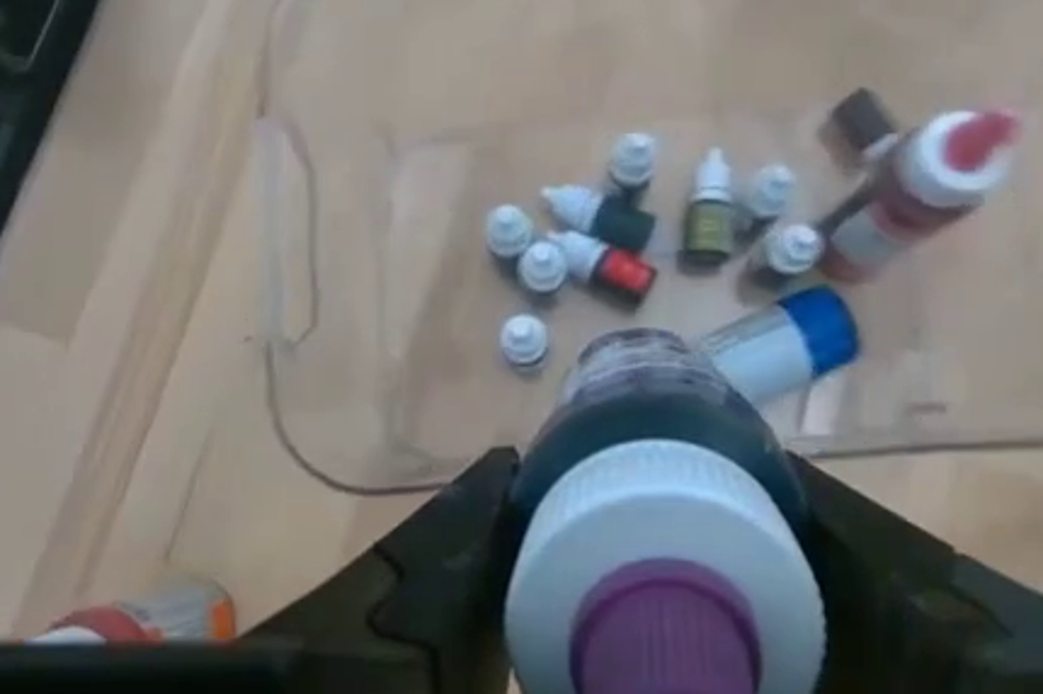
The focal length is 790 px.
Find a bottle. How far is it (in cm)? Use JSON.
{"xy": [942, 171], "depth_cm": 24.3}
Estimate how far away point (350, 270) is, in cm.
34.0
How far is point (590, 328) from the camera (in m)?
0.335
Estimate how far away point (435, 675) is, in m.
0.061
